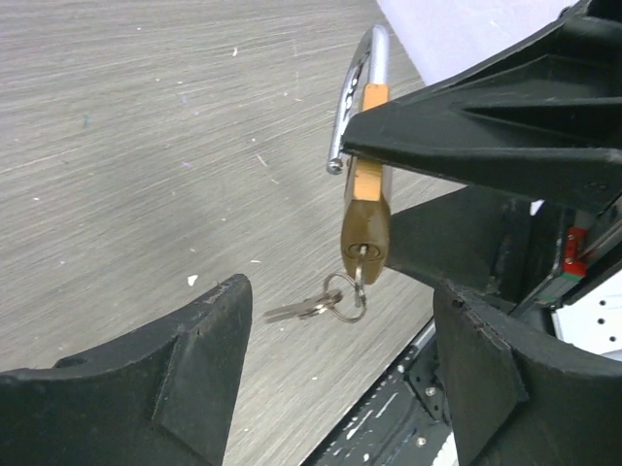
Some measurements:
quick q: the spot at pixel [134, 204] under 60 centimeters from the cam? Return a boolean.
true
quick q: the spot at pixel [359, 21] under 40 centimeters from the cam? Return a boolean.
false
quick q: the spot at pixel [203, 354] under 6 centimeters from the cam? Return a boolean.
false
